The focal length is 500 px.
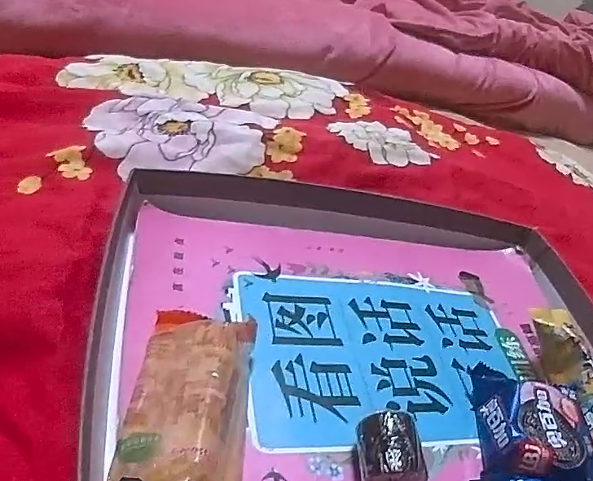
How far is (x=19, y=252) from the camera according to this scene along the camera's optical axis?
9.76 inches

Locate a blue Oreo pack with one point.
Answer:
[544,440]

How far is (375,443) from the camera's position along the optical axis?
0.182 m

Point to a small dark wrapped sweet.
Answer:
(389, 452)

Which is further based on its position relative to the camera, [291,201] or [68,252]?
[291,201]

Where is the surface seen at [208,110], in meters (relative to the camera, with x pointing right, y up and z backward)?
(-0.075, 0.115, -0.424)

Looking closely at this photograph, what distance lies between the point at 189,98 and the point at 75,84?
4.60 inches

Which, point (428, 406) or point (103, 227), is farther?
point (103, 227)

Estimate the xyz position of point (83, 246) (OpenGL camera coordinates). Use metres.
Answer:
(-0.119, 0.001, -0.267)

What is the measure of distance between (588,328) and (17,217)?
14.91 inches

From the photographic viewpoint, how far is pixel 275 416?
0.209m

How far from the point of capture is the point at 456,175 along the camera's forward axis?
1.450ft

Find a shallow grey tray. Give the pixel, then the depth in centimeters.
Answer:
(112, 318), 22.2 centimeters

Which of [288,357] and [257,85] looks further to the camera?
[257,85]

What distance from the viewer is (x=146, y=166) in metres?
0.357

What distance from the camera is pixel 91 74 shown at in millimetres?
474

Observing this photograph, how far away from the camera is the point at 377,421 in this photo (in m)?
0.189

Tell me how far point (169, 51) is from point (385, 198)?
36.7 centimetres

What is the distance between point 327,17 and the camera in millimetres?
684

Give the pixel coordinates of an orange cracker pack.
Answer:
(182,416)

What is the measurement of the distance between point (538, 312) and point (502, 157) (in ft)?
1.062
